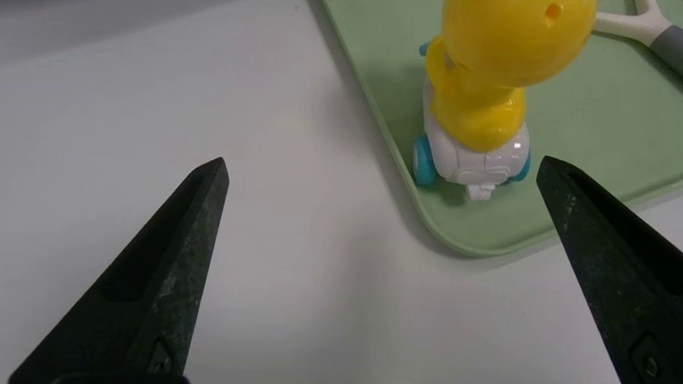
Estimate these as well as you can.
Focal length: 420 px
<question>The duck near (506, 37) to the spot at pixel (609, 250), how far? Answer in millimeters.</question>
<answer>78 mm</answer>
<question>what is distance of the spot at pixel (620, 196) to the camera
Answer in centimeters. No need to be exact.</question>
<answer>22 cm</answer>
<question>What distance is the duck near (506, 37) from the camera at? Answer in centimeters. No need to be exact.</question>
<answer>13 cm</answer>
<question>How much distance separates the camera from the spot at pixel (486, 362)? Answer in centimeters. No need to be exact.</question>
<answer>19 cm</answer>
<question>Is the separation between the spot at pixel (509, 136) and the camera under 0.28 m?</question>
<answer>yes</answer>
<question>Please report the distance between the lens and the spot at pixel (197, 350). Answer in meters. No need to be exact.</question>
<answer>0.20 m</answer>
